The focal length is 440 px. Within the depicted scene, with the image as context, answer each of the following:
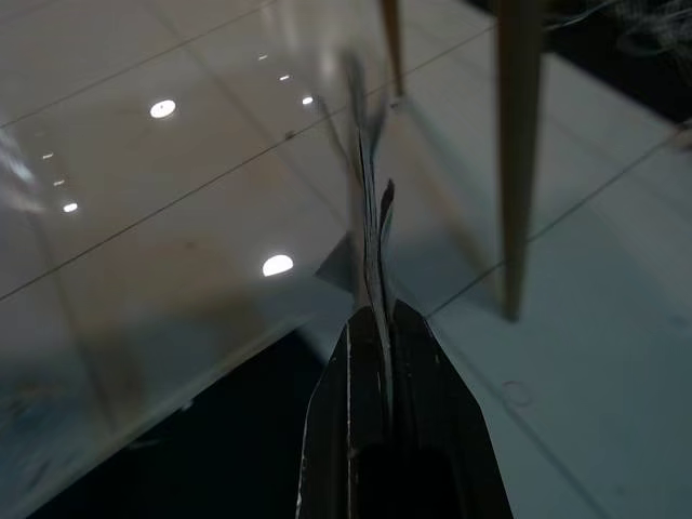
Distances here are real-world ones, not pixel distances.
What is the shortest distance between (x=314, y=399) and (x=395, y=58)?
97.6cm

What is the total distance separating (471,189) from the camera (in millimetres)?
893

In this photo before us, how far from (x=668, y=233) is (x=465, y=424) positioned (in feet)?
3.172

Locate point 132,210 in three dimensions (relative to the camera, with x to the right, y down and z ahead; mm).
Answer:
(-470, -94, 946)

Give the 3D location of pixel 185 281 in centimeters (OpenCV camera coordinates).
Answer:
(-32.1, 5.6, 85.8)

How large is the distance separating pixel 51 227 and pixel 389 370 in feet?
3.566

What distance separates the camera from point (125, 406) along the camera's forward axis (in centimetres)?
76.9

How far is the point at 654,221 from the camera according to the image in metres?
0.840

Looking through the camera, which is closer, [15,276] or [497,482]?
[497,482]

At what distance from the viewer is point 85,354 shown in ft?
2.662

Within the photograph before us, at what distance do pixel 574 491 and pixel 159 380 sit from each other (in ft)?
2.275

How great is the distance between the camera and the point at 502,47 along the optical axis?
0.393 meters

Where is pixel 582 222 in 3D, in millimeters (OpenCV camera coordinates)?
(458, -61, 849)

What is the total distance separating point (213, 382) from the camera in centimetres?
77.2

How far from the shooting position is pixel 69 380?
0.795 meters

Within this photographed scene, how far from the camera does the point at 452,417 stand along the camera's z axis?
69 millimetres

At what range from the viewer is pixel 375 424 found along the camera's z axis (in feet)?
0.224

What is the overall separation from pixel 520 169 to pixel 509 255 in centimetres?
16.2

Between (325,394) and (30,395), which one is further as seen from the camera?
(30,395)

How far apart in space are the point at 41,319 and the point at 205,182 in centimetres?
42.2

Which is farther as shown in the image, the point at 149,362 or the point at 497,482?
the point at 149,362
